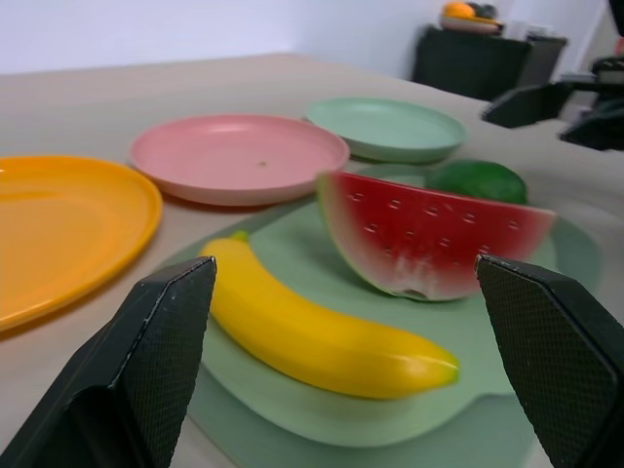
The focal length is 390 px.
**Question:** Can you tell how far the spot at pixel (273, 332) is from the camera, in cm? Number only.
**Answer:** 16.8

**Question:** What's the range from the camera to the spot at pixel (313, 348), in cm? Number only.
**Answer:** 16.1

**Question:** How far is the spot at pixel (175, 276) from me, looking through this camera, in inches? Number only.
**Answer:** 3.1

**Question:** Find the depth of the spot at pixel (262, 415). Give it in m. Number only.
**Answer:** 0.154

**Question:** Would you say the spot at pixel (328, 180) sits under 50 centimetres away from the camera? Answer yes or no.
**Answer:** yes

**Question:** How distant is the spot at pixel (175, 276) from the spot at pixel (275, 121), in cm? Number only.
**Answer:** 37.9

